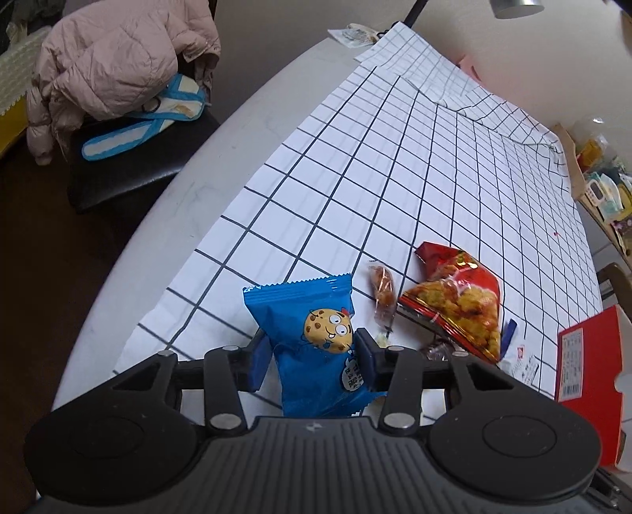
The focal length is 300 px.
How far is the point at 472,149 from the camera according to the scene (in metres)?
0.446

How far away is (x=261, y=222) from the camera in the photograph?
0.246 m

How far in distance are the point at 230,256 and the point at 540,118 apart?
1.109 m

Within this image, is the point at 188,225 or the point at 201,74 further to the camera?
the point at 201,74

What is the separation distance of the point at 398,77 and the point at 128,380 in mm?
610

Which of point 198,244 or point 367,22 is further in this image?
point 367,22

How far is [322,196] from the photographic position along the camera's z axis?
28.0 cm

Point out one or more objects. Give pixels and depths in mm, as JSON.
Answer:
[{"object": "blue cookie packet", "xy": [312, 340], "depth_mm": 128}]

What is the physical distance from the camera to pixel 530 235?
390 mm

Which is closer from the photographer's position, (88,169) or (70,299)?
(88,169)

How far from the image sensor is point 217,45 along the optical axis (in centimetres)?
64.9

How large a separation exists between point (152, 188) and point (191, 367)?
0.638 meters

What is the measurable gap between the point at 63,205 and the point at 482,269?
139.2 centimetres

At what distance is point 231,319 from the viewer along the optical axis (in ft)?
0.662

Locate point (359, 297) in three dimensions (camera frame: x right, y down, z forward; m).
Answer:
(0.038, 0.028, 0.242)

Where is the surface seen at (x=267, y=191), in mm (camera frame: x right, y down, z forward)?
(-42, -66, 263)

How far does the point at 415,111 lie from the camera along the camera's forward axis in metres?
0.438

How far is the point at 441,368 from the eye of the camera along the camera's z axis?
0.292 feet
